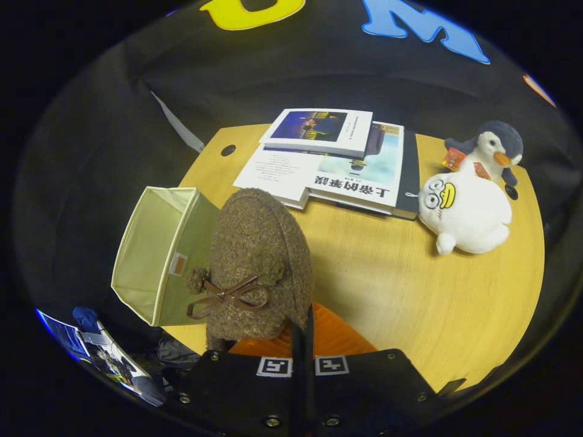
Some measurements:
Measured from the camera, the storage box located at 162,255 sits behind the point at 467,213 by 21.8 centimeters.
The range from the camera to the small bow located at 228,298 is 10.3 centimeters.
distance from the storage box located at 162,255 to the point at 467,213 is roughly 66.8 centimeters
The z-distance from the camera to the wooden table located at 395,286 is 30.2 centimeters.
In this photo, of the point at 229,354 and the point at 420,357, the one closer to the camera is the point at 229,354.
